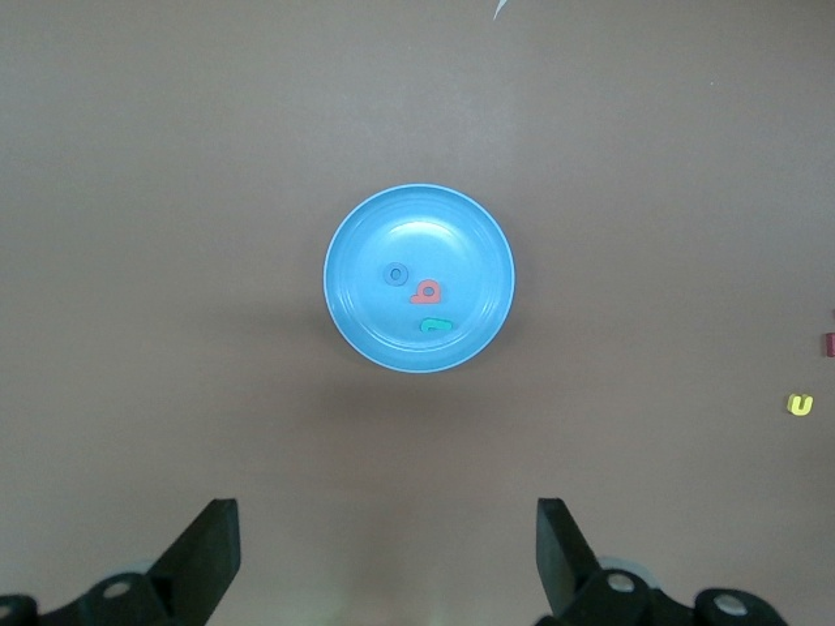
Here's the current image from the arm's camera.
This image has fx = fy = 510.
Prompt: Up or down from the gripper's aim in the wrist cam: how far to the blue plate @ <419, 279>? Tell me briefly. Answer not visible if you can't see it.
Response: Around 2.8 in up, I think.

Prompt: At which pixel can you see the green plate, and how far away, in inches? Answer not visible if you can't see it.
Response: not visible

